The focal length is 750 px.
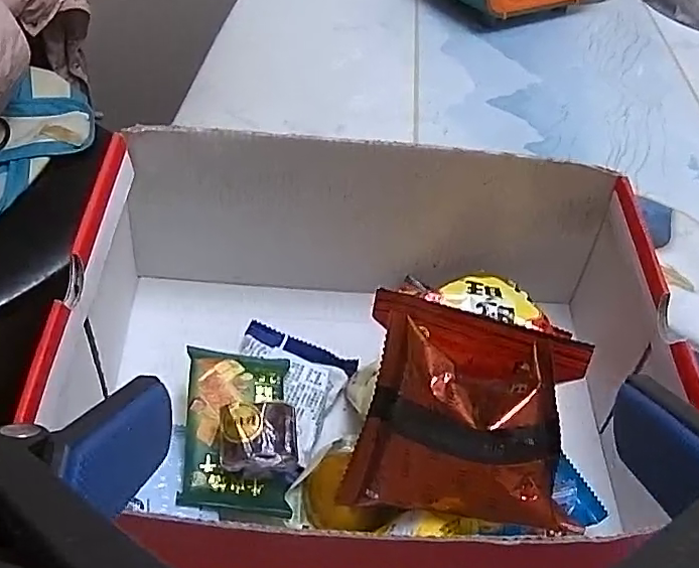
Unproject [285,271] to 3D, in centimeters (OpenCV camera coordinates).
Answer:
(-3.8, -0.7, 44.7)

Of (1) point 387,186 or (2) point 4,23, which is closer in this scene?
(1) point 387,186

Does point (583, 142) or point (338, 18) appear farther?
point (338, 18)

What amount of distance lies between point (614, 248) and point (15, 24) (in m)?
0.80

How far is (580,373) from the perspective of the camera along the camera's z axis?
1.134 ft

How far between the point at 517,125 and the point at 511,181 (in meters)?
0.23

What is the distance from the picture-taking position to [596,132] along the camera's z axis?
0.62 m

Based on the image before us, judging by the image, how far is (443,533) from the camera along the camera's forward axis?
0.30 meters

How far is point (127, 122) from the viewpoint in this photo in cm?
147.4

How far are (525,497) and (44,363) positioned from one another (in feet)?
0.64

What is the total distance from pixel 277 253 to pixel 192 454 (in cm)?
14.2

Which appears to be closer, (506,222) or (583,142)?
(506,222)

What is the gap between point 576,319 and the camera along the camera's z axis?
45.4cm

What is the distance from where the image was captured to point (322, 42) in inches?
26.60

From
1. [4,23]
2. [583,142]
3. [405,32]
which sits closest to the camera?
[583,142]

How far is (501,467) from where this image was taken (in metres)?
0.28

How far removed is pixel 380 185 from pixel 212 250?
10.7 cm

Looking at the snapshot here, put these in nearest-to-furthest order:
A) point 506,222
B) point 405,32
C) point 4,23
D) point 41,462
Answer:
point 41,462
point 506,222
point 405,32
point 4,23

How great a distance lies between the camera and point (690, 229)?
0.54 metres

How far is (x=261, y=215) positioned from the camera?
42.0 centimetres

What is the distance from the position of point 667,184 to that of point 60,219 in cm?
71.7

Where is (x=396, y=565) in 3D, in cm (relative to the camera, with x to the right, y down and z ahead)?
(1.4, 9.4, 23.9)

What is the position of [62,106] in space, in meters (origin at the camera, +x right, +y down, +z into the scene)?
(-0.420, -0.249, 1.021)
